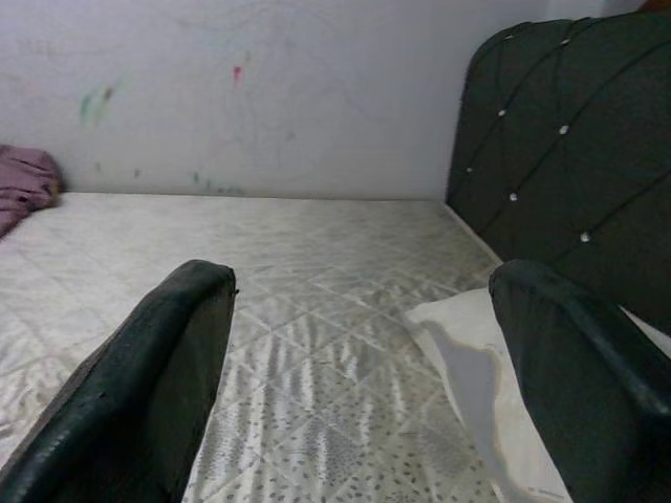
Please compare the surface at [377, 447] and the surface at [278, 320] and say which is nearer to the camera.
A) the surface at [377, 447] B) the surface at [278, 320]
A
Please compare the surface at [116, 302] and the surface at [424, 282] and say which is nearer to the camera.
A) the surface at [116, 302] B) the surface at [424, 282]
A
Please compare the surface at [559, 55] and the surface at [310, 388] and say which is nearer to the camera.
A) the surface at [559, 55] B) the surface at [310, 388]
B
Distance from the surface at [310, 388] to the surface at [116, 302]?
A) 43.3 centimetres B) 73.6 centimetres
A
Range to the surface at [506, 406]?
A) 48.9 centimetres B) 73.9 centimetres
A
